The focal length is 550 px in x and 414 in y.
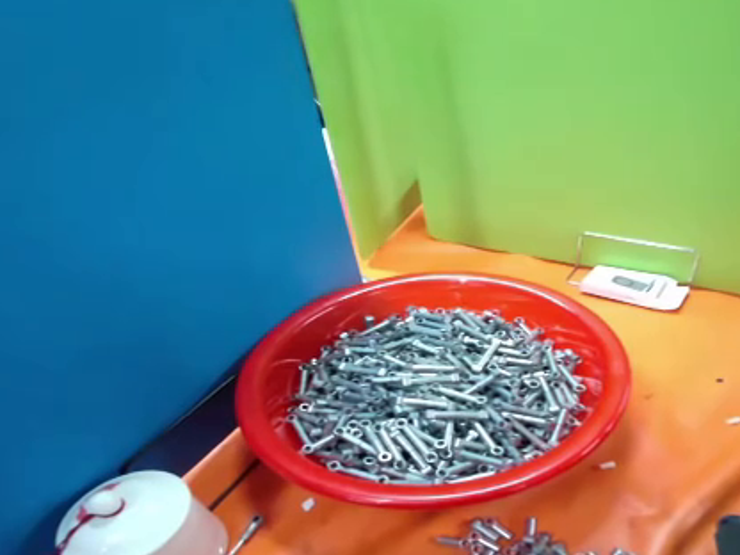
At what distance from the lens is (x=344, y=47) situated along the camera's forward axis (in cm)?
64.6

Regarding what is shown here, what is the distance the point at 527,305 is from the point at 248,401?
0.328 m

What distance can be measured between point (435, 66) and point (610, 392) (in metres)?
0.497

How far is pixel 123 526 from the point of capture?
387 millimetres

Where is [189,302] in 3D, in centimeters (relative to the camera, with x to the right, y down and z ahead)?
(-14.7, 2.9, 47.8)

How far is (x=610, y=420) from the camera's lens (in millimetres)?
401

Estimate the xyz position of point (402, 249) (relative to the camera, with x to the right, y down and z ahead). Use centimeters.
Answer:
(5.3, -5.6, 84.6)

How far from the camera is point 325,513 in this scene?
0.465 metres

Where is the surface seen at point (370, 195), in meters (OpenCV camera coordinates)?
(0.005, -0.152, 0.802)

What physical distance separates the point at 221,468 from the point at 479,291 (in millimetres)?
373

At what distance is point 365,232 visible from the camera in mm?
834

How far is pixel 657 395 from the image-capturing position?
511mm

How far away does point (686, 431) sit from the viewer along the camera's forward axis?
46.9 cm

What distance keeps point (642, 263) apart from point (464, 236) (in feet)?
0.822

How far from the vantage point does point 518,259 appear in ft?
2.531

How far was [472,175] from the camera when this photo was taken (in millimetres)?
747

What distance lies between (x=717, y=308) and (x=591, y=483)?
337mm

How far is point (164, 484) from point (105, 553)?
2.61 inches
